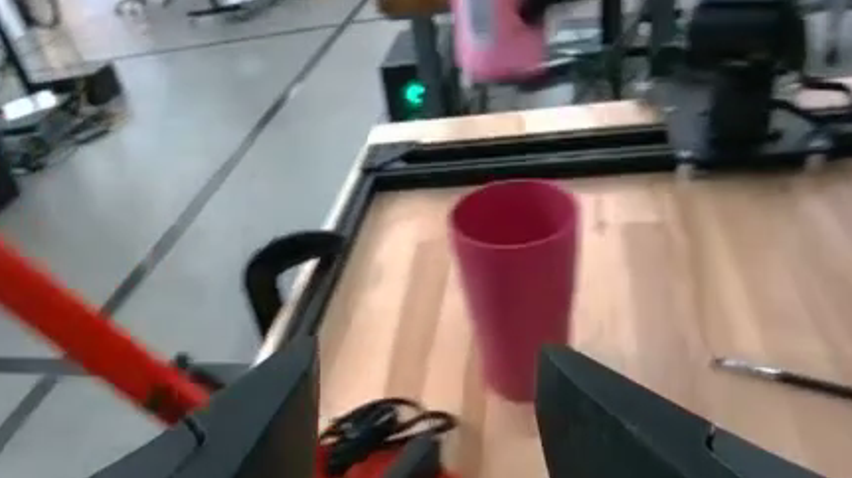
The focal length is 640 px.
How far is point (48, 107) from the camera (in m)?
3.633
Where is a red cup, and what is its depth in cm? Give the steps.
Position in the image: (514, 218)
Edge pixels: (513, 180), (513, 399)
Apparent size = 399 - 180 = 219 px
Physical size ≈ 14.2 cm
Depth = focal length * physical size / apparent size = 640 * 14.2 / 219 = 41.5 cm
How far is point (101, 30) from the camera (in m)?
5.192
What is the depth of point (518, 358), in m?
0.401
